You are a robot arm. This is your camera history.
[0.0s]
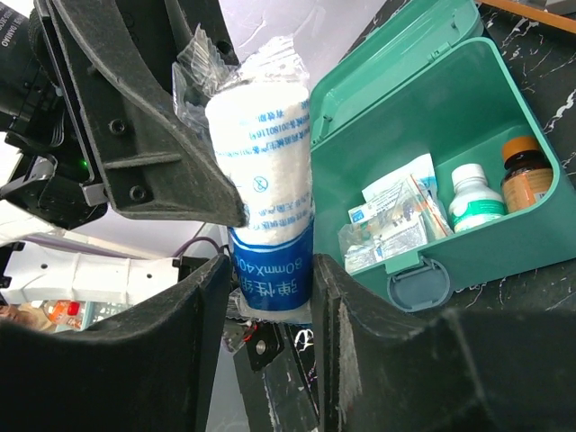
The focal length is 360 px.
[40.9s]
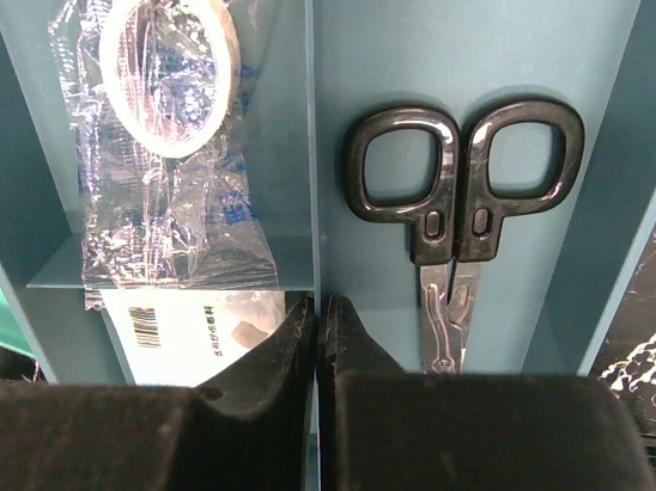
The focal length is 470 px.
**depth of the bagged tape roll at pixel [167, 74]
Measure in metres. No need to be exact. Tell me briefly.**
0.11 m, roughly.

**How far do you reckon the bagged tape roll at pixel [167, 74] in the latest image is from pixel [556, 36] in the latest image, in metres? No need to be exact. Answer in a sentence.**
It's about 0.10 m.

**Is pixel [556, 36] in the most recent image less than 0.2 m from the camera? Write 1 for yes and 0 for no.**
1

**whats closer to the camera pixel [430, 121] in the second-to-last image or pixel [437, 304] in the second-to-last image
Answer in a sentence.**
That would be pixel [437, 304] in the second-to-last image.

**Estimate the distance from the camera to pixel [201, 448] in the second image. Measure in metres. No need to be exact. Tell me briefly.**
Looks like 0.04 m.

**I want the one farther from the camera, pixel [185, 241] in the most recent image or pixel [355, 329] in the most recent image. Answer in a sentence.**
I'd go with pixel [185, 241] in the most recent image.

